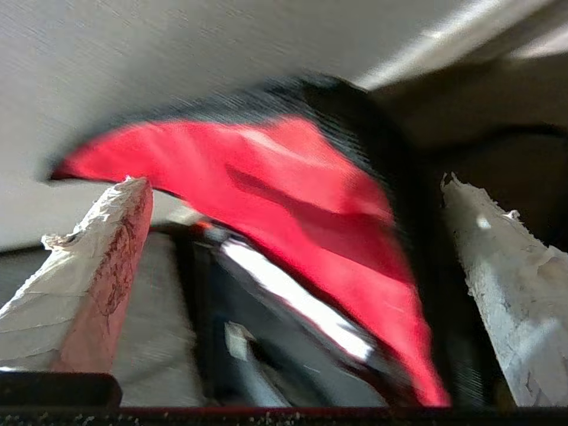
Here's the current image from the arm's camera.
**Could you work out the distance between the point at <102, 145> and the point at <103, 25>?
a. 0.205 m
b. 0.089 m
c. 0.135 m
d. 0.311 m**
c

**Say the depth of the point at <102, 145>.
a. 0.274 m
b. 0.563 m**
a

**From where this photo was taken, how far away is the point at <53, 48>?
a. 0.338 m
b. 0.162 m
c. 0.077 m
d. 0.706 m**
b

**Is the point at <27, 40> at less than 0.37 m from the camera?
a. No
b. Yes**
b

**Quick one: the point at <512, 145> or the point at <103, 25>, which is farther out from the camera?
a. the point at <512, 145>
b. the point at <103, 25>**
a

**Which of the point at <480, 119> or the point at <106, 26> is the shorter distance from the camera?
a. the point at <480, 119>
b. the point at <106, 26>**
b

